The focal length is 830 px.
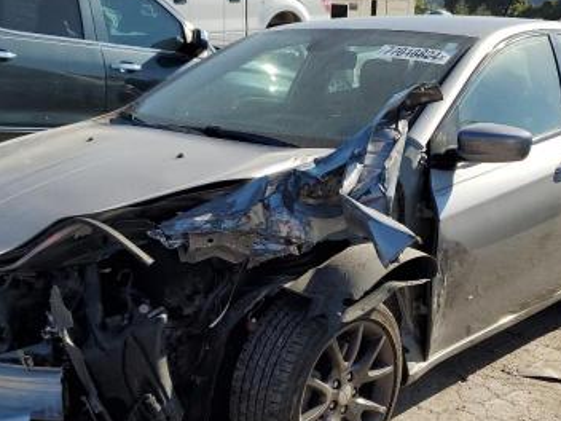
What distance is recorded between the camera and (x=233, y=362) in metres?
2.74

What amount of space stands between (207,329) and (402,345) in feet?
3.05

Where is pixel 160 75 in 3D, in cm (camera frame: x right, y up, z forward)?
(-99, 110, 690)

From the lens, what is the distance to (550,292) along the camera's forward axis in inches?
157

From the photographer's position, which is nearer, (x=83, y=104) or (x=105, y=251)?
(x=105, y=251)

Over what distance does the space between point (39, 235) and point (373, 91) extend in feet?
5.31

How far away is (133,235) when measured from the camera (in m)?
2.65

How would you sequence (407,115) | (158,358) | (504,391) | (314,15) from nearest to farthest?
(158,358)
(407,115)
(504,391)
(314,15)

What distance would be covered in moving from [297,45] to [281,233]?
1.77 metres

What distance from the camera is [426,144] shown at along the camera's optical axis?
3171 millimetres

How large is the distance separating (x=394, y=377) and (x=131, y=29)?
4.67 metres

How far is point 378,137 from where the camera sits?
9.34ft

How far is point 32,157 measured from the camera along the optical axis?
350cm

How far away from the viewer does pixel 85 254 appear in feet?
8.37

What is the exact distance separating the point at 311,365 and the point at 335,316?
18 cm

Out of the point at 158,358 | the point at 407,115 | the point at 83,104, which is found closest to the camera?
the point at 158,358

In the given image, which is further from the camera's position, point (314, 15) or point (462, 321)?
point (314, 15)

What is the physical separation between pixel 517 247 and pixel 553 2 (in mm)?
52162

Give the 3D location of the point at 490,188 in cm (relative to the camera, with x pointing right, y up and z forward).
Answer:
(87, 9, 341)

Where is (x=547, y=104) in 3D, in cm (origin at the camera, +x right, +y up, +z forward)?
(128, 51, 396)

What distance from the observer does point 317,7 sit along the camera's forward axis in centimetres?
1345

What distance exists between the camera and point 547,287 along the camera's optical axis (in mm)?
3941

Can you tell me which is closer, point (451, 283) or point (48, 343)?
point (48, 343)
